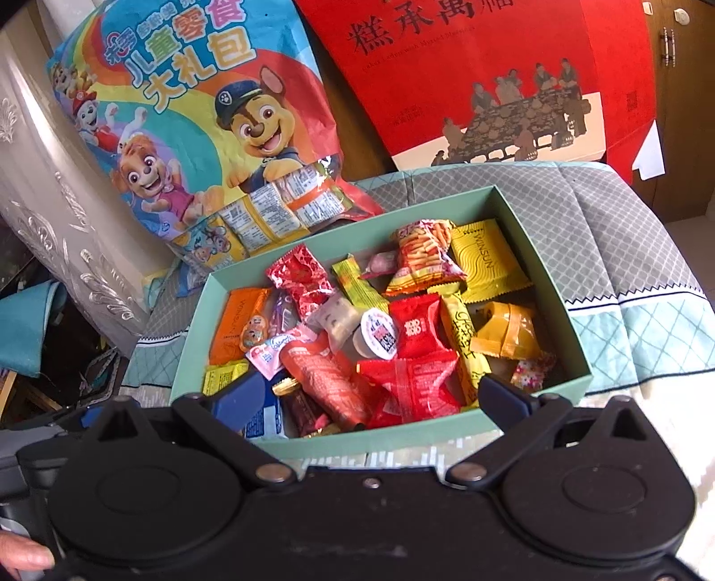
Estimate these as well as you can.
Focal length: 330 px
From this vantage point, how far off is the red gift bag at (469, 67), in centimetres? Approx. 34.9 centimetres
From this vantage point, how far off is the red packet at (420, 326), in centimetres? Approx. 29.4 centimetres
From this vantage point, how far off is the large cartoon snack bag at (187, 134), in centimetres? Approx. 37.7 centimetres
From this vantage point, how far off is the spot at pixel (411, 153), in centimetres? Approx. 45.6 centimetres
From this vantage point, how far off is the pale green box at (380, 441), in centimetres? Approx. 23.1 centimetres
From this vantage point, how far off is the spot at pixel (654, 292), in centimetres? Approx. 23.8 centimetres
